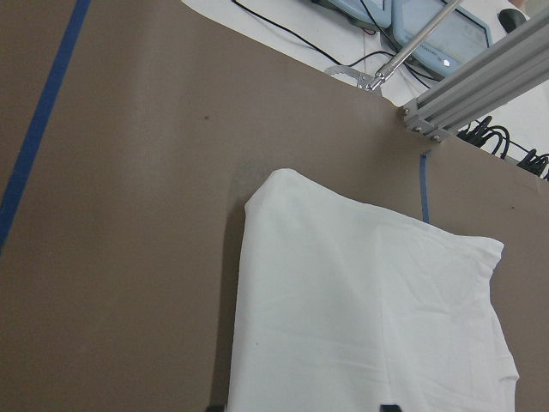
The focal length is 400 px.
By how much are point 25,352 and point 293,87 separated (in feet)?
1.108

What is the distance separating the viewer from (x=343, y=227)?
40.0 centimetres

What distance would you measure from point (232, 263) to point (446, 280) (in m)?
0.260

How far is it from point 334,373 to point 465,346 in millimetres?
179

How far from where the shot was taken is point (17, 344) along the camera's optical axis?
24.1cm

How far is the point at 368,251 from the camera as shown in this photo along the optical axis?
1.330ft

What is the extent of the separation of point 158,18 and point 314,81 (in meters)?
0.176

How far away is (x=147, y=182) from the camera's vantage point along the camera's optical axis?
0.316 meters

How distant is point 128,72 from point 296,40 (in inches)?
13.95

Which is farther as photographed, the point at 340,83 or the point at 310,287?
the point at 340,83

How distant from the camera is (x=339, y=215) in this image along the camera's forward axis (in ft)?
1.321

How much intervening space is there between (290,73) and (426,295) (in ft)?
0.923

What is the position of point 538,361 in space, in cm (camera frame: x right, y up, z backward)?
(32.4, -18.9, -48.8)

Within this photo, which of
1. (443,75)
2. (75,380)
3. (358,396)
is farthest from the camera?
(443,75)

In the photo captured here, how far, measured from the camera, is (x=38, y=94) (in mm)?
296

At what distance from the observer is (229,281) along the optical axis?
323 mm

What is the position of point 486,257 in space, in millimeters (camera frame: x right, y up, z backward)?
(266, -61, -500)

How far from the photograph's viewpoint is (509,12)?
102.0 cm

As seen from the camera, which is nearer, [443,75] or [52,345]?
[52,345]

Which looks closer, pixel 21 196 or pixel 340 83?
pixel 21 196

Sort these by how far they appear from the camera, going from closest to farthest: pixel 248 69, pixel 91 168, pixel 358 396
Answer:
pixel 91 168 < pixel 358 396 < pixel 248 69

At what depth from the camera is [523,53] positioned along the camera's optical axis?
0.378 metres

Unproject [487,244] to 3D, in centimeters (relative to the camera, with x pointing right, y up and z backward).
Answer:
(27.1, -4.6, -50.8)
